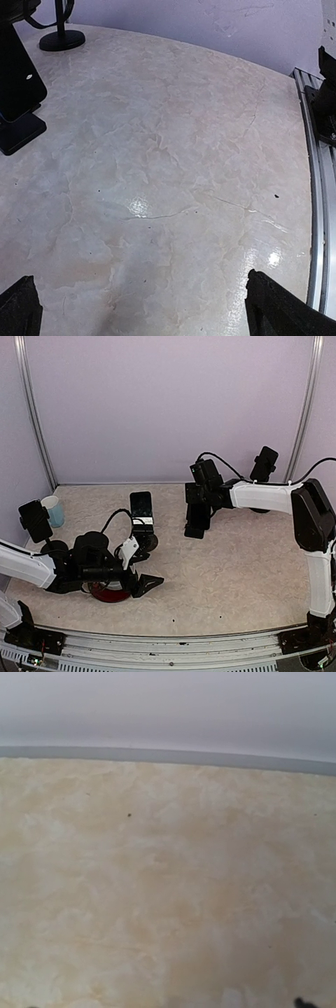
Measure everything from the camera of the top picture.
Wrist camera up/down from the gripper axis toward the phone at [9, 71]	Up
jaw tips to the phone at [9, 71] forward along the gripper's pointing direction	210 millimetres
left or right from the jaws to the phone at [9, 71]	Left
